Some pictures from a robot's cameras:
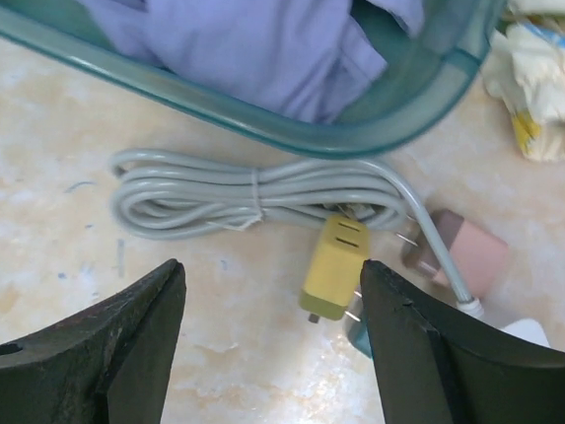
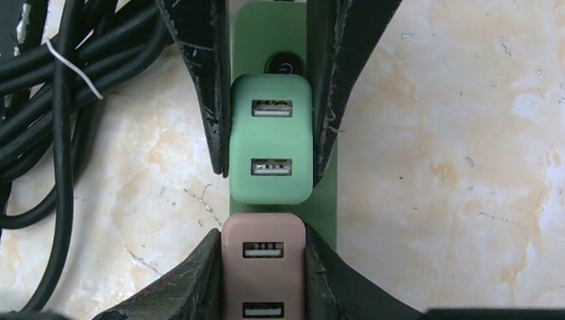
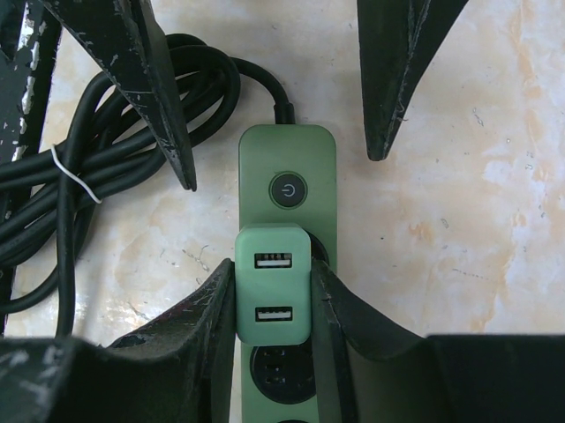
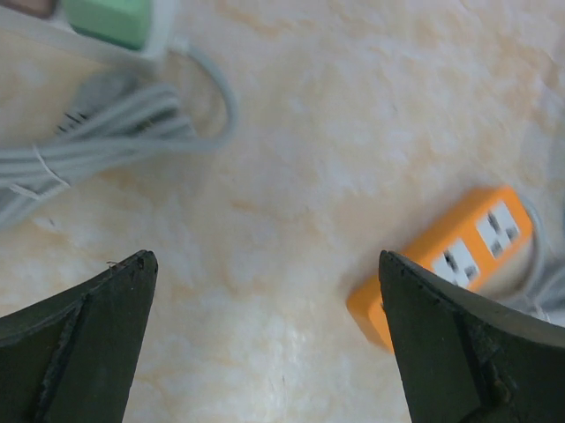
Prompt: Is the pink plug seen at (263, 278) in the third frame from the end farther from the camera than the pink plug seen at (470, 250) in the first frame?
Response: no

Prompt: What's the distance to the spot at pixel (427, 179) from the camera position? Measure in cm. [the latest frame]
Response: 31.8 cm

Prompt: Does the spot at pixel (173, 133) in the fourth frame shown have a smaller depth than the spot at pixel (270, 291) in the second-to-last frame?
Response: no

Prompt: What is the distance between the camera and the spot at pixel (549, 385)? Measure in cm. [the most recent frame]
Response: 6.3 cm

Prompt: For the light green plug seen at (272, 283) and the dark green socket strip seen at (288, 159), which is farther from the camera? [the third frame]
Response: the dark green socket strip

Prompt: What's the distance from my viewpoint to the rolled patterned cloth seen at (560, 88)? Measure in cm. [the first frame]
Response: 23.1 cm

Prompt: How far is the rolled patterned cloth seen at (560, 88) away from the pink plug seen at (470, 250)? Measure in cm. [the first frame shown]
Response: 10.2 cm

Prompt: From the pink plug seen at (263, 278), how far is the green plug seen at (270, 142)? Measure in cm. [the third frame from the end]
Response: 4.1 cm

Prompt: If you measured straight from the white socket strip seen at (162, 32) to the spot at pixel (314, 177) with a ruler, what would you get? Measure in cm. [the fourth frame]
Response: 14.1 cm

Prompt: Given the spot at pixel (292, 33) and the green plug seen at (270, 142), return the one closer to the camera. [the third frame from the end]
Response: the green plug seen at (270, 142)

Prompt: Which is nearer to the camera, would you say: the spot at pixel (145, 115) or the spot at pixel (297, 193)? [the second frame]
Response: the spot at pixel (297, 193)

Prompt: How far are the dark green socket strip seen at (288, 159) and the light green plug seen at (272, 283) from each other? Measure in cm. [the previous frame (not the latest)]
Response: 6.8 cm

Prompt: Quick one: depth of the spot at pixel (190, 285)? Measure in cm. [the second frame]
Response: 9.0 cm

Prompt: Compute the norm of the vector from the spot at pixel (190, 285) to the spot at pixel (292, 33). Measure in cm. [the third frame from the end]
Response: 12.2 cm

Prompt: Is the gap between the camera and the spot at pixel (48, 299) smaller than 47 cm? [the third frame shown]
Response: yes

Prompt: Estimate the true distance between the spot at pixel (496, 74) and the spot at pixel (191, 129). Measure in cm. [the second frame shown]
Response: 15.6 cm

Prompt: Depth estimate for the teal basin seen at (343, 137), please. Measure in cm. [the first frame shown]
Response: 19.6 cm

